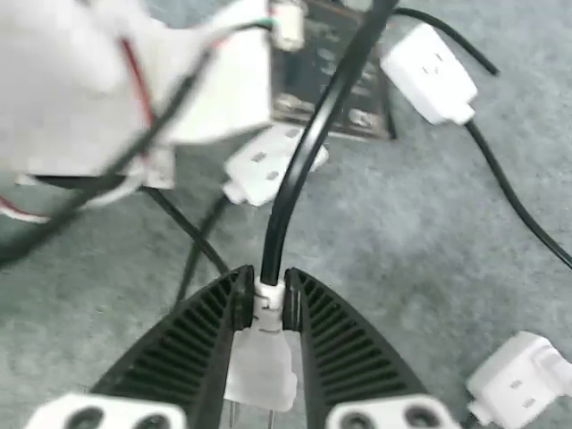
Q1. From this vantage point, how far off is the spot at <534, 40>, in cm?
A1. I'd say 25.9 centimeters.

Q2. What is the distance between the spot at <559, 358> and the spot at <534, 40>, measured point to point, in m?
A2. About 0.194 meters, straight-line.

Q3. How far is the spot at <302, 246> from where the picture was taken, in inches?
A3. Roughly 8.9 inches.

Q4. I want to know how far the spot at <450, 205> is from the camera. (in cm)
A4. Looks like 23.9 centimeters.

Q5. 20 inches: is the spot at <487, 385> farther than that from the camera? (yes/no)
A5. No

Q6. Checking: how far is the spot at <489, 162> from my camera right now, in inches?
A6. Roughly 9.6 inches.

